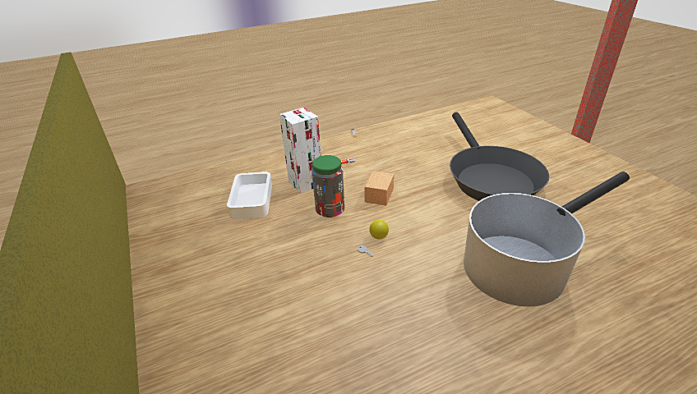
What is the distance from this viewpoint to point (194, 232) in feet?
3.19

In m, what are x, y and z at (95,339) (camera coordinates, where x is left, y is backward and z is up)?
(0.319, -0.533, -0.180)

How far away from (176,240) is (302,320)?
1.245ft

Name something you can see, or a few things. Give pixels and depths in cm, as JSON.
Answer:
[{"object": "pan", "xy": [495, 168], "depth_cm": 114.2}, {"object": "pot", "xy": [528, 240], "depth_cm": 90.2}, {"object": "box", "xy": [300, 146], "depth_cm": 101.2}, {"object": "ball", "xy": [379, 229], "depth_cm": 90.3}]

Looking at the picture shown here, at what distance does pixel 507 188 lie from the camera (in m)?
1.06

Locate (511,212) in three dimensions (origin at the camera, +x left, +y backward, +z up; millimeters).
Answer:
(-341, -882, -32)

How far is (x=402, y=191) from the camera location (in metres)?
1.08

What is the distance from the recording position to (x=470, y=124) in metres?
1.37

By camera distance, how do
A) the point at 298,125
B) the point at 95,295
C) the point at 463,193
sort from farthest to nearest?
the point at 463,193, the point at 298,125, the point at 95,295

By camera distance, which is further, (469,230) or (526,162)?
(526,162)

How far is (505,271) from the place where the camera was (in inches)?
28.87

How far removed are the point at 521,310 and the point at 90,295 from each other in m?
0.69

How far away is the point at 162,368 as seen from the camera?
2.264ft

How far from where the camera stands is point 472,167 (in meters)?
1.15

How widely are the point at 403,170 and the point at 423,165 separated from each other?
0.202ft

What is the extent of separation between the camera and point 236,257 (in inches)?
35.40

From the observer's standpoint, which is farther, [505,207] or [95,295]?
[505,207]

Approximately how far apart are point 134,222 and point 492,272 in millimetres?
815
